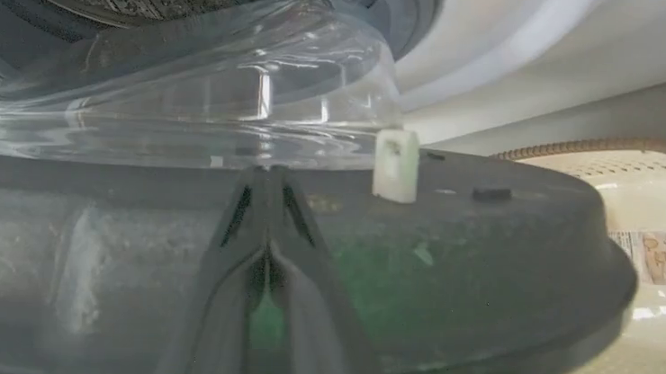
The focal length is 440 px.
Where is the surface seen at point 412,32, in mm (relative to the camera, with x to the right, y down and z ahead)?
(52, -103, 298)

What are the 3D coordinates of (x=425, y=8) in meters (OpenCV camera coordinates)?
(0.055, -0.108, 0.271)

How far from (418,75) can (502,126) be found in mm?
203

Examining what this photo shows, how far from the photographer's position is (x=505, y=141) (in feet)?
1.849

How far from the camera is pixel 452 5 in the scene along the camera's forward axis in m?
0.271

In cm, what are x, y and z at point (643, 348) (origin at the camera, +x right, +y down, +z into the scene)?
(32.0, 16.7, 52.3)

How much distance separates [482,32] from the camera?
0.310m

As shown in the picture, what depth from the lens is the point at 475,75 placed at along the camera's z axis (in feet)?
1.220

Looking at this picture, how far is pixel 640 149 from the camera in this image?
0.392 m

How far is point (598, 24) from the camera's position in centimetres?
27.6

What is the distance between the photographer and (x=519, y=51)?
1.078 feet

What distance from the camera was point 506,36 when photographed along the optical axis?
1.042 ft

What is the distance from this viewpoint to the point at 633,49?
326mm
